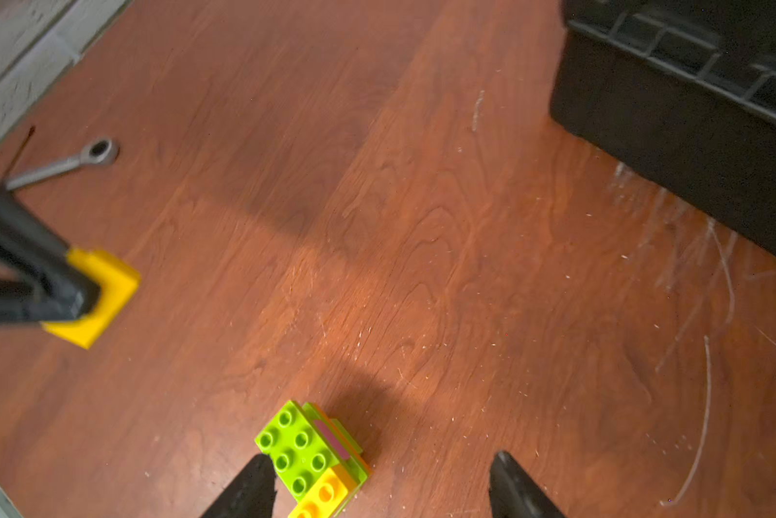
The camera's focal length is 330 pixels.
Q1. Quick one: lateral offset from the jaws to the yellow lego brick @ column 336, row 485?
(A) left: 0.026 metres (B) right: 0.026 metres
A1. A

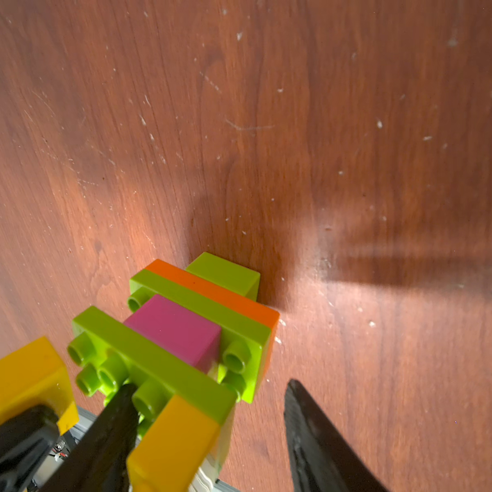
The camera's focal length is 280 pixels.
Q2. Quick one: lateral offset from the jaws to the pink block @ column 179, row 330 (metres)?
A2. Left: 0.013 metres

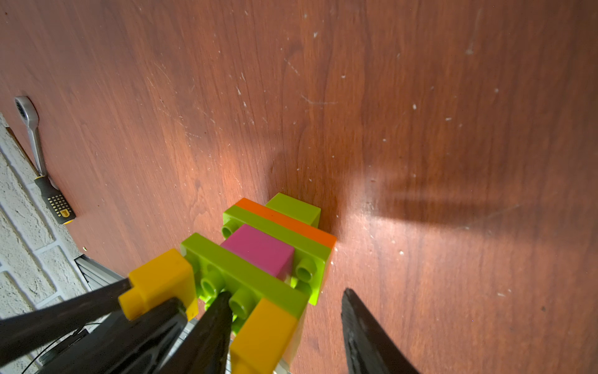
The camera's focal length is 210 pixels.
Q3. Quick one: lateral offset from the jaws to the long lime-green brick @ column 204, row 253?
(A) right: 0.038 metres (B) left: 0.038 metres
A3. B

